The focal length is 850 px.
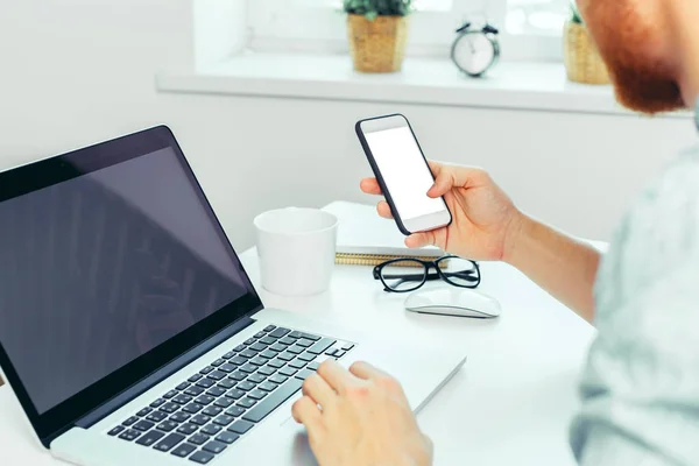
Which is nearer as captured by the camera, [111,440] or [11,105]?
[111,440]

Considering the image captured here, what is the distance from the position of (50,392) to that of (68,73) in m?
1.19

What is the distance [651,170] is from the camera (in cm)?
158

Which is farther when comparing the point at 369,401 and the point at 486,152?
the point at 486,152

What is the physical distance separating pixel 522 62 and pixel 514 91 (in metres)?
0.31

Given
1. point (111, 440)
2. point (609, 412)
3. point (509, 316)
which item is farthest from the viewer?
point (509, 316)

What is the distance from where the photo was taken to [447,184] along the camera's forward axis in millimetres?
1021

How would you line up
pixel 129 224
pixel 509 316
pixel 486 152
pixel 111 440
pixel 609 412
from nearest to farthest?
pixel 609 412, pixel 111 440, pixel 129 224, pixel 509 316, pixel 486 152

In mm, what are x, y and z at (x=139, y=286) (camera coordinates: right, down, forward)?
(-202, 51, 817)

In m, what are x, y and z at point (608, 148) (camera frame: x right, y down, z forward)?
(0.48, -0.16, 1.58)

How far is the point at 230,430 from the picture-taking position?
0.69m

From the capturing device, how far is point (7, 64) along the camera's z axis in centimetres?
175

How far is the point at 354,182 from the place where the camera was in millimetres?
1695

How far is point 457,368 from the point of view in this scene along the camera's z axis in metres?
0.84

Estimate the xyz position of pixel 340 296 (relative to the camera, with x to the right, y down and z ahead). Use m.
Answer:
(-0.01, 0.08, 1.04)

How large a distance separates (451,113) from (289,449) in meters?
1.05

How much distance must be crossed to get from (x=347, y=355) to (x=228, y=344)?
4.7 inches

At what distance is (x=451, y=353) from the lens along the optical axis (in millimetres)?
854

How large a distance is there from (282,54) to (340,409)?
52.7 inches

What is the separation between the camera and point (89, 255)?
78 centimetres

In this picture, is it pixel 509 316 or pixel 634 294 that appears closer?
pixel 634 294

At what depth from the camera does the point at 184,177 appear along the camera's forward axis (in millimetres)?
922

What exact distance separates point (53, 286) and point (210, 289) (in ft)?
0.62
